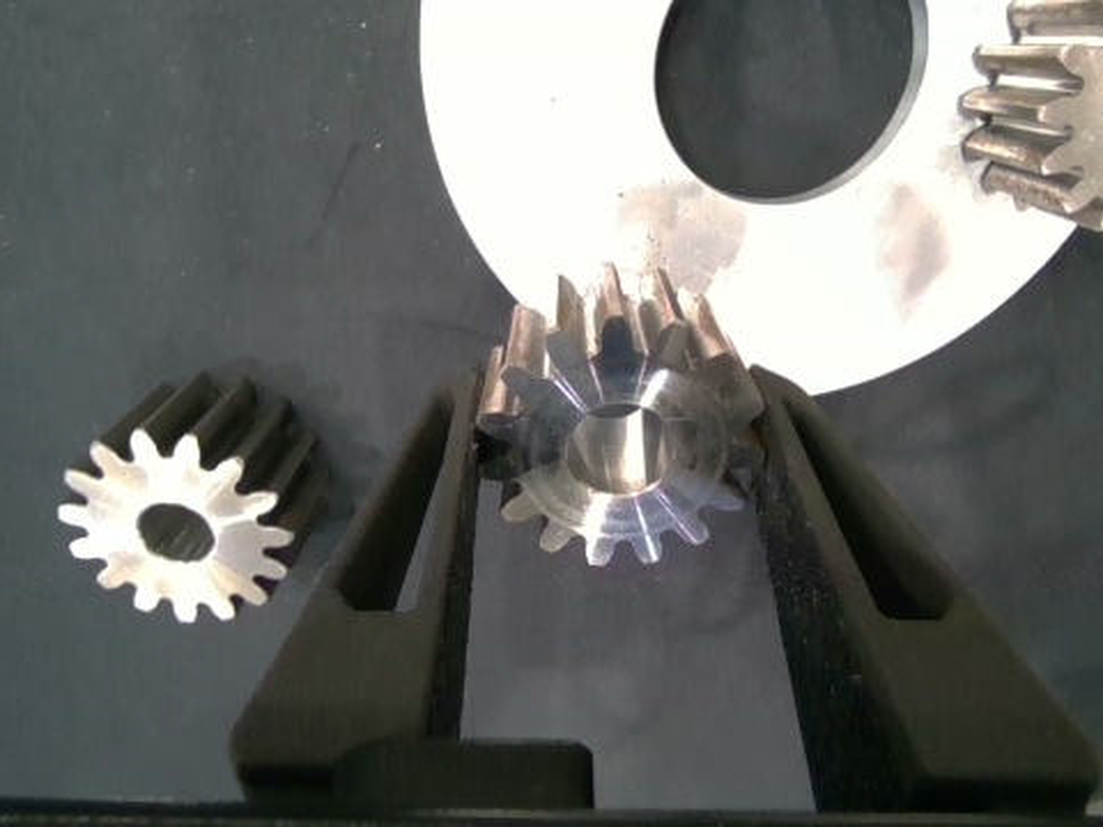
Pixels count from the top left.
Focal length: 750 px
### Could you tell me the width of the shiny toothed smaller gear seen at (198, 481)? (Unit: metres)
0.05 m

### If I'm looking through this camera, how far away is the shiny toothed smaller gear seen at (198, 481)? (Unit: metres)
0.15 m

